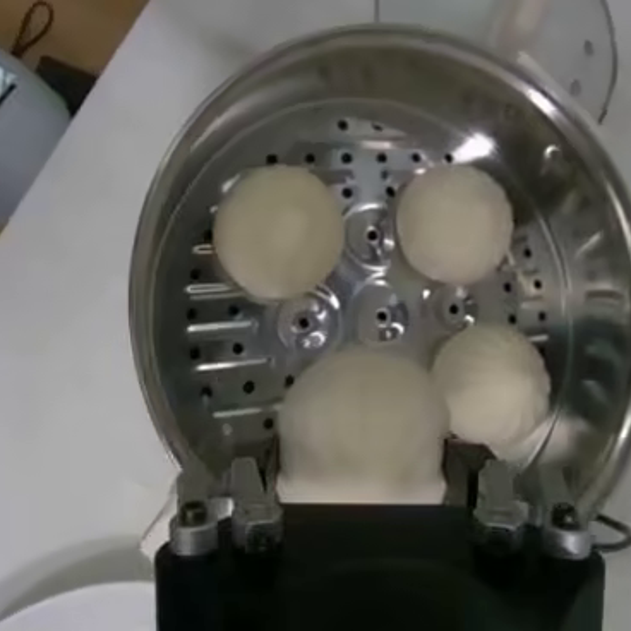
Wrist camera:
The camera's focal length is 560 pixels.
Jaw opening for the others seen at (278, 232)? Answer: 7.6cm
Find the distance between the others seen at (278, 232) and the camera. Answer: 31.4cm
